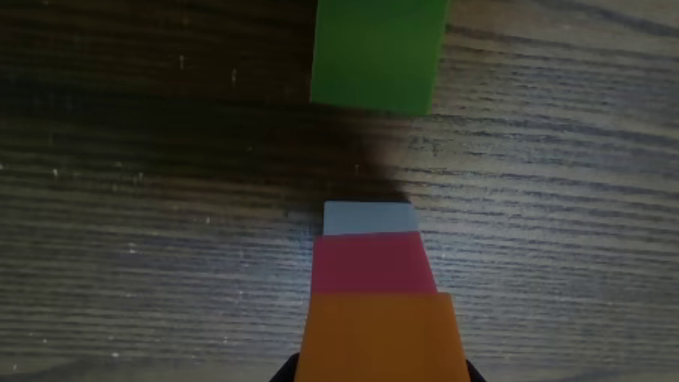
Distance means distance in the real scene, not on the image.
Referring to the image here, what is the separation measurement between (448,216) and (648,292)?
0.08 m

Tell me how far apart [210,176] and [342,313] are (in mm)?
69

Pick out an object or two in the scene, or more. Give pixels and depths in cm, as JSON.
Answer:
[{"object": "grey cube", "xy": [370, 216], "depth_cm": 13.5}, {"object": "orange cube", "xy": [384, 370], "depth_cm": 7.5}, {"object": "red cube", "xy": [372, 261], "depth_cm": 10.6}, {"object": "green cube", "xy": [379, 42], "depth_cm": 9.9}]

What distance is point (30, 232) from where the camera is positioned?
145 mm

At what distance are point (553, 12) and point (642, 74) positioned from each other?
1.26 inches

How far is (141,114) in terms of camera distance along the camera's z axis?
13.2cm

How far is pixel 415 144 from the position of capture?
0.14 metres

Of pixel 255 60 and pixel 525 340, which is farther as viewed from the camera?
pixel 525 340

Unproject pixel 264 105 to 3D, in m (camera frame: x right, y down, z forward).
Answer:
(-0.019, -0.022, 0.131)

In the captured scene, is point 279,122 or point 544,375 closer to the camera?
point 279,122

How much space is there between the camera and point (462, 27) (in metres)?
0.12

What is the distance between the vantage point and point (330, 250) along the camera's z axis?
0.11m

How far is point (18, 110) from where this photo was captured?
0.429 feet

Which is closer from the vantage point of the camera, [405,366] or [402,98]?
[405,366]

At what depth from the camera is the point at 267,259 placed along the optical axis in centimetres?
15.0

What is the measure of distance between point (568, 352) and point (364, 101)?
0.13 metres

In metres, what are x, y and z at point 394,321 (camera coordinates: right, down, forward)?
(0.010, 0.023, 0.084)

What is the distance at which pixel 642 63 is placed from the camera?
12.7cm
